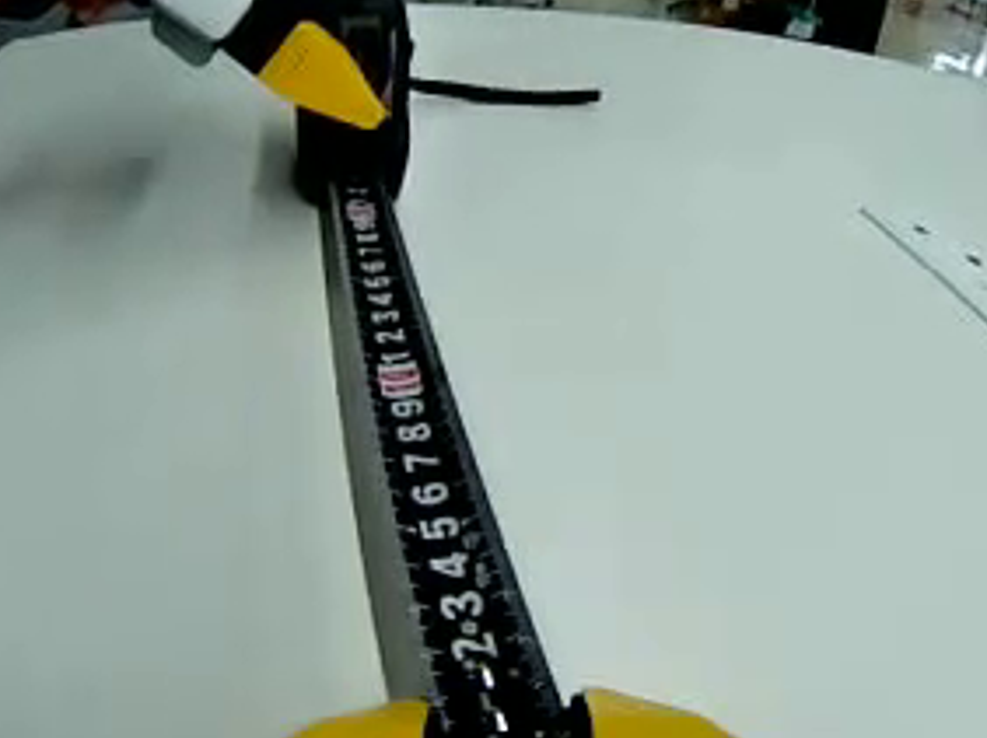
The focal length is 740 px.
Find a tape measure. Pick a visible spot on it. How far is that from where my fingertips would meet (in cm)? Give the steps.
Where the fingertips would meet: pixel (539, 688), depth ≈ 12.5 cm
Tape measure: pixel (460, 648), depth ≈ 12.5 cm
Ahead = object depth - fingertip depth = 12.5 - 12.5 = 0.0 cm
Right of the fingertips ≈ -1.4 cm
Down from the fingertips ≈ -0.8 cm
Straight-line distance = sqrt(ahead^2 + right^2 + down^2) = sqrt(0.0^2 + (-1.4)^2 + (-0.8)^2) = 1.6 cm
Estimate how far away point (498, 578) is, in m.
0.141
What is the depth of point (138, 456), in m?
0.177
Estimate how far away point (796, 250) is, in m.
0.314
